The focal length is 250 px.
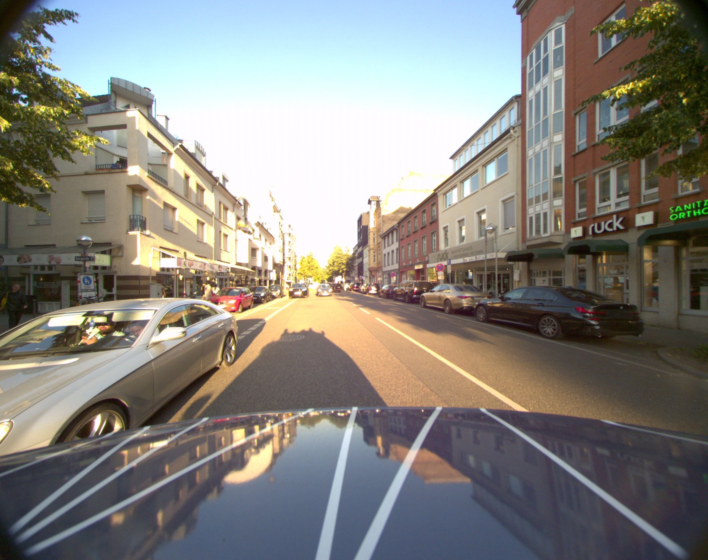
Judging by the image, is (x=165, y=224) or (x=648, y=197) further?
(x=165, y=224)

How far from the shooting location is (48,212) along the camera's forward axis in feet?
44.9

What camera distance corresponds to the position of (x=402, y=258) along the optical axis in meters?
33.6

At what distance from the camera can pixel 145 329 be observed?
3019 mm

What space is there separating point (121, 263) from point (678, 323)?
2246 centimetres

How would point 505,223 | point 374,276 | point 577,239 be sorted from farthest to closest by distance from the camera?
point 374,276
point 505,223
point 577,239

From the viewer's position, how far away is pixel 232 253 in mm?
26026

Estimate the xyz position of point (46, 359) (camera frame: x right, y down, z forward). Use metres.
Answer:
(-3.88, 0.96, 3.12)

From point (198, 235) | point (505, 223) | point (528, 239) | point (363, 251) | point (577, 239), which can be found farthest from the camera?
point (363, 251)

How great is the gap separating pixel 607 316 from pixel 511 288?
36.2 ft

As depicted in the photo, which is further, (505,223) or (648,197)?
(505,223)

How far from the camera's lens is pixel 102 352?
10.9 feet

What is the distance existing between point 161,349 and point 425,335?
6.47 meters

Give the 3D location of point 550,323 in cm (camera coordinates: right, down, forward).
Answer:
(520, 107, 664)

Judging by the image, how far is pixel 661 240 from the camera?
23.4 feet

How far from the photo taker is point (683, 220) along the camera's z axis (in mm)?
7168

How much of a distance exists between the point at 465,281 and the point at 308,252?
49987 mm

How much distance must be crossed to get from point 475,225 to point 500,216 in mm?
2534

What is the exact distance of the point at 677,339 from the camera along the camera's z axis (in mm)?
7033

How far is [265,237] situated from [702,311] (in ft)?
143

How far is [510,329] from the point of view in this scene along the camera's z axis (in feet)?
28.8

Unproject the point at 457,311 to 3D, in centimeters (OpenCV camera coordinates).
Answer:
(467, 132, 1131)

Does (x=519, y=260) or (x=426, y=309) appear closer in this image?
(x=519, y=260)
